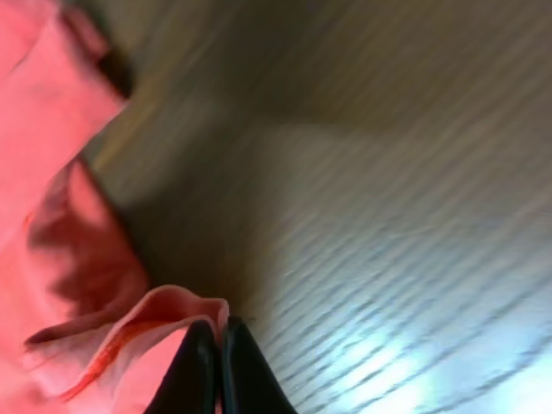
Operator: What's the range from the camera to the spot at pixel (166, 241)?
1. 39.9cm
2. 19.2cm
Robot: 2
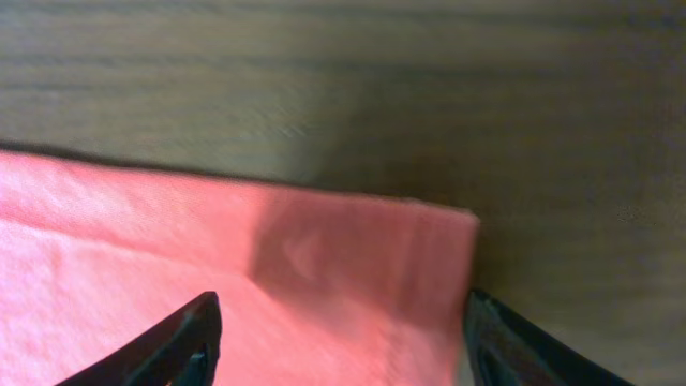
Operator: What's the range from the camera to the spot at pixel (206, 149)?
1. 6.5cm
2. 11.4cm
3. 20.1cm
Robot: 2
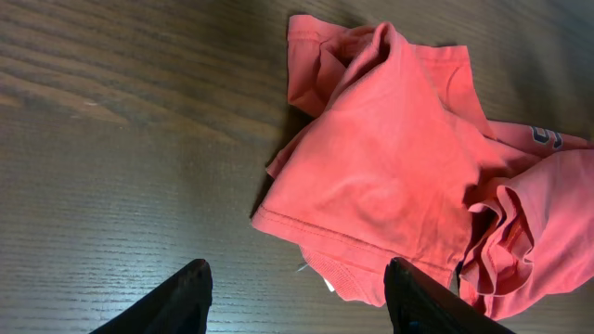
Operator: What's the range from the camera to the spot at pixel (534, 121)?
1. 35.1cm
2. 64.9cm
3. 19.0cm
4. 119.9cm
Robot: 1
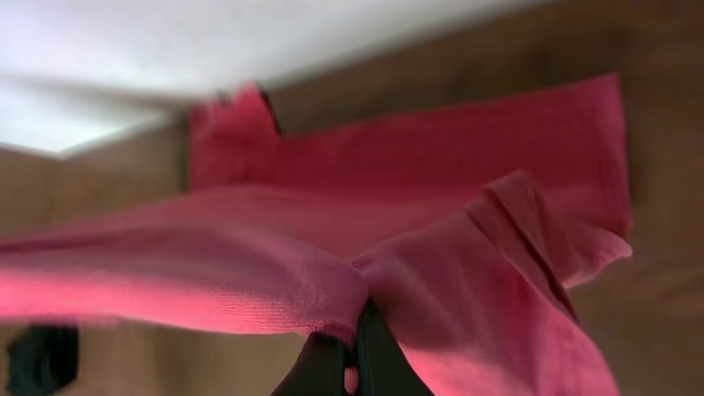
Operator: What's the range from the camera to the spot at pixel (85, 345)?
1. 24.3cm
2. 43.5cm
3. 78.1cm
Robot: 3
